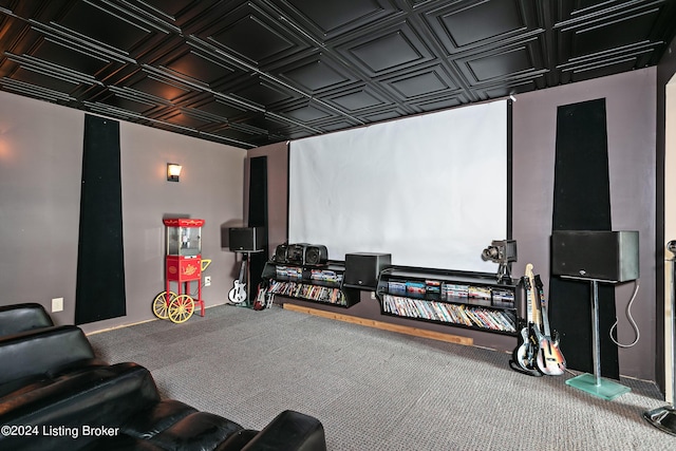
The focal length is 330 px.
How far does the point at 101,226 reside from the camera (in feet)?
12.7

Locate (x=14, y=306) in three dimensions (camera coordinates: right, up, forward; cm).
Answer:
(-221, -56, 226)

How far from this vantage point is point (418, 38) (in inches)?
91.7

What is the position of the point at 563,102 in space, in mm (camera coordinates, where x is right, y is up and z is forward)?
(2051, 1115, 3012)

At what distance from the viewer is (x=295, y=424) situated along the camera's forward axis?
108 centimetres

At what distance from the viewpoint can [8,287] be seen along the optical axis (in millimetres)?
3254

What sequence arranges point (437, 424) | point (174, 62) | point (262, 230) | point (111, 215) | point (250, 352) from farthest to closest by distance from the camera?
point (262, 230) → point (111, 215) → point (250, 352) → point (174, 62) → point (437, 424)

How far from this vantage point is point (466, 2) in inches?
77.9

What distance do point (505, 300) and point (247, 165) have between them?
4238mm

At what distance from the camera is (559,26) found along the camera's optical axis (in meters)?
2.18

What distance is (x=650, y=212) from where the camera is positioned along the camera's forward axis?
2.65 metres

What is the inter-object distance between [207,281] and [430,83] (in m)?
4.01

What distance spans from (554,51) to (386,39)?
1277 mm

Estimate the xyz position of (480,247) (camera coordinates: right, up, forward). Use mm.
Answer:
(1453, -227, 3387)

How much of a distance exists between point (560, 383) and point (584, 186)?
166cm

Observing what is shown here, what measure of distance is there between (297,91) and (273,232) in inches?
97.3

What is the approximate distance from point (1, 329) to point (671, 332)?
444 centimetres

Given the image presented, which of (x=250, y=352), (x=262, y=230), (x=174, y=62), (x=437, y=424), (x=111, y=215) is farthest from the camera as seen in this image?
(x=262, y=230)

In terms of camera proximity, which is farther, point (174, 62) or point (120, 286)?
point (120, 286)

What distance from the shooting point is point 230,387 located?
2516mm

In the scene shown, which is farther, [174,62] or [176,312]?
[176,312]

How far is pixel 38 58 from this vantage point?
2.62m

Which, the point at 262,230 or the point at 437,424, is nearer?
the point at 437,424
